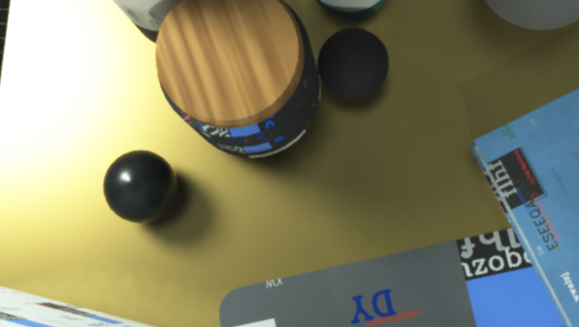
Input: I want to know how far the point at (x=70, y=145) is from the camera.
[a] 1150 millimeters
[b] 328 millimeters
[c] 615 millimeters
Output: c
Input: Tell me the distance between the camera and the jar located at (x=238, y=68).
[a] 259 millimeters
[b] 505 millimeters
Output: b
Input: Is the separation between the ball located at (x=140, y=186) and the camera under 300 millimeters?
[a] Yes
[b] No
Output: b
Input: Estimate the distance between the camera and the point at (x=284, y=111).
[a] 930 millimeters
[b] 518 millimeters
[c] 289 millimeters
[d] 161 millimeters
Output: b
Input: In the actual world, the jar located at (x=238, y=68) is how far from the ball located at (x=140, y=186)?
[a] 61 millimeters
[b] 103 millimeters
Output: b
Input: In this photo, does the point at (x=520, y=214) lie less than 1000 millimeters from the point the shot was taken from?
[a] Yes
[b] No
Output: a
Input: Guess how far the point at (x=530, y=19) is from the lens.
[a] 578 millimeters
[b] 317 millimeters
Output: a
